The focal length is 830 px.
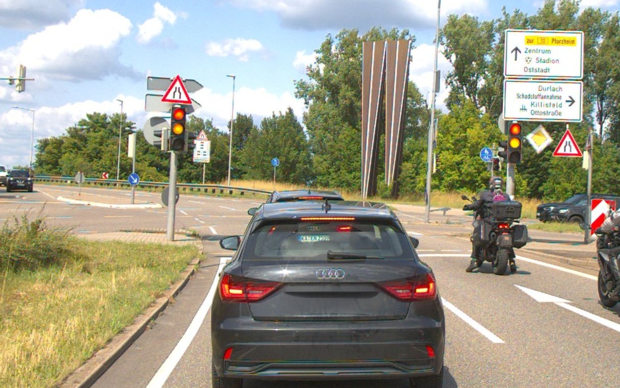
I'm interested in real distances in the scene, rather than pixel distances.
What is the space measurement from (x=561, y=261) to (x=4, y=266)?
11.2m

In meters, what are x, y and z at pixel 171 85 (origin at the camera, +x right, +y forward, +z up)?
(-3.65, 21.91, 2.73)

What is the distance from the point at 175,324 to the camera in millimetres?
9593

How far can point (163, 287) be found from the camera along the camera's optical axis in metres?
11.7

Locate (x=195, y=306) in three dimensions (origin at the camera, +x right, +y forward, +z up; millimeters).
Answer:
(-1513, 10982, -1421)

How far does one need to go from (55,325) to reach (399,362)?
4010mm

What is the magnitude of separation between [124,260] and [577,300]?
793 centimetres

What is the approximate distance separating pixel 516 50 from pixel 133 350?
18126mm

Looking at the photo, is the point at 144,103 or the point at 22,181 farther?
the point at 22,181

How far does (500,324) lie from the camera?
30.9 ft

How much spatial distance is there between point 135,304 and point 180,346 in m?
1.95

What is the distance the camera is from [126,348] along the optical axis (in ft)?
25.7

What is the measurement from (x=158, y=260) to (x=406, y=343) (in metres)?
10.3

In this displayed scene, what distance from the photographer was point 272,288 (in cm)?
572

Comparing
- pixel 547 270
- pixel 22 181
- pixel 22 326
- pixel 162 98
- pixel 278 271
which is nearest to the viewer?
pixel 278 271

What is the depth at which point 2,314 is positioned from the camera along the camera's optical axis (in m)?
8.46

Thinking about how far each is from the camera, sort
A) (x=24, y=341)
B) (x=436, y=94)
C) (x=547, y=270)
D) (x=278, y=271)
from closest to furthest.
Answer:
(x=278, y=271) < (x=24, y=341) < (x=547, y=270) < (x=436, y=94)

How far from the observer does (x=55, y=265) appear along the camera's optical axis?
1281 centimetres

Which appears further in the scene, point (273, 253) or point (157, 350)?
point (157, 350)

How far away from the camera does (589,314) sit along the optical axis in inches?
400

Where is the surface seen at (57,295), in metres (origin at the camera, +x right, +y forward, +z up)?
(-3.02, 10.02, -1.17)

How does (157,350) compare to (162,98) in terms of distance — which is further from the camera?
(162,98)

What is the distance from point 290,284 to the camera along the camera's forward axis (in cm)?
572
